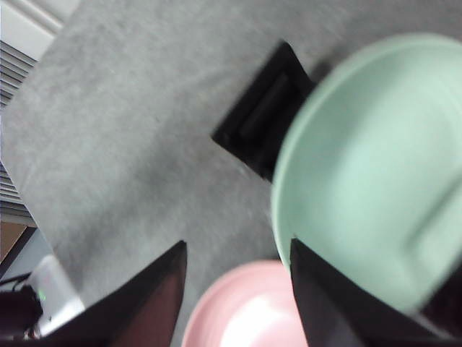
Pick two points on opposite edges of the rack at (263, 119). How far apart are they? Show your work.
Real span ≈ 11.0 cm
Edges: (240, 159), (305, 72)
Apparent span = √((305 - 240)² + (159 - 72)²) = 109 px
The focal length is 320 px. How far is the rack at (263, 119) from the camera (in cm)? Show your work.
Depth = focal length × real span / apparent span = 320 × 11.0 / 109 = 32.3 cm
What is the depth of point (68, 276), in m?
0.46
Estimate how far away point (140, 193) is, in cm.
44.2
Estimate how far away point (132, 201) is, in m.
0.45
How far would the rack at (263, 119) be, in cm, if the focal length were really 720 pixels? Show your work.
Depth = focal length × real span / apparent span = 720 × 11.0 / 109 = 72.7 cm
